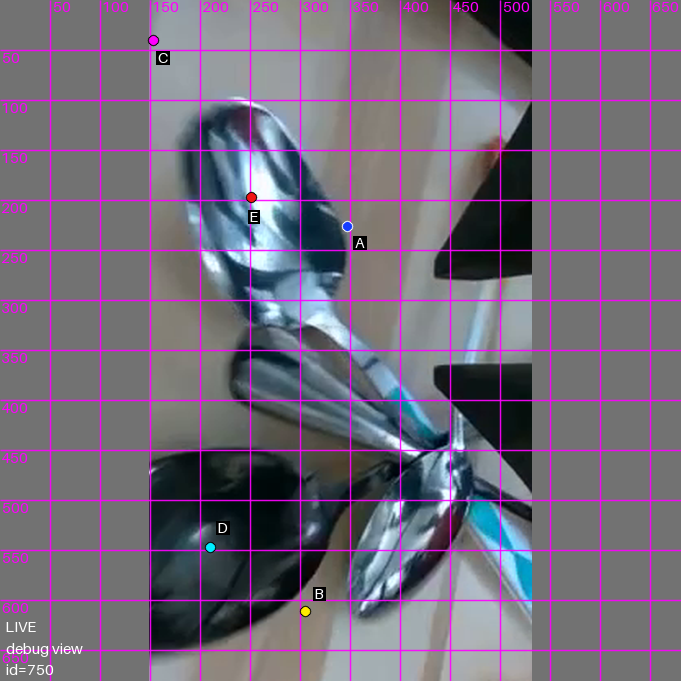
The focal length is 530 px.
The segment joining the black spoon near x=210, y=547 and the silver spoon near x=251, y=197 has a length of 8.1 centimeters.
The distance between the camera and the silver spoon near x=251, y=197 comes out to 12.8 centimeters.
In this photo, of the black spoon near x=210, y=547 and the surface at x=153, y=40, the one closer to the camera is the black spoon near x=210, y=547.
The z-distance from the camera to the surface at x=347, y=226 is 16.2 centimeters.
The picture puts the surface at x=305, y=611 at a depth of 14.1 centimeters.
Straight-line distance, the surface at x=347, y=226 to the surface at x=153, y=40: 6.8 centimeters.
